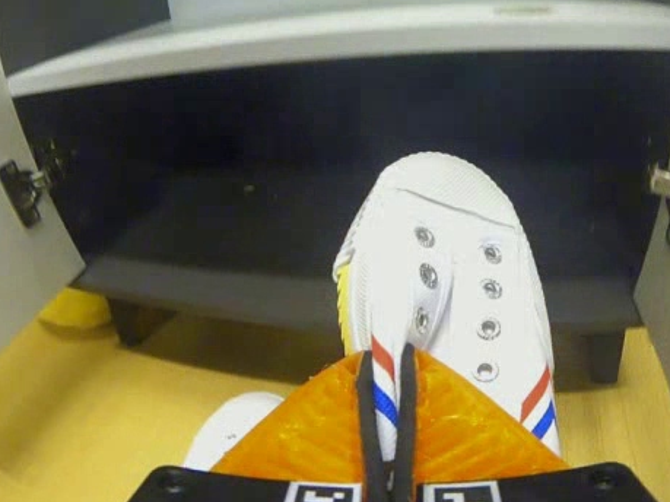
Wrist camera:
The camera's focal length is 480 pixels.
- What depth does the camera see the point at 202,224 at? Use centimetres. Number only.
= 39.9
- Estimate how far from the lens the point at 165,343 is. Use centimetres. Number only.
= 43.7
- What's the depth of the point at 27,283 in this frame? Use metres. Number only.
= 0.300
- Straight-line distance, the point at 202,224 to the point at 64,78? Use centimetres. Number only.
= 18.7
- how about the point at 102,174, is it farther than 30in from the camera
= no
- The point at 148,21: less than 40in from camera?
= yes
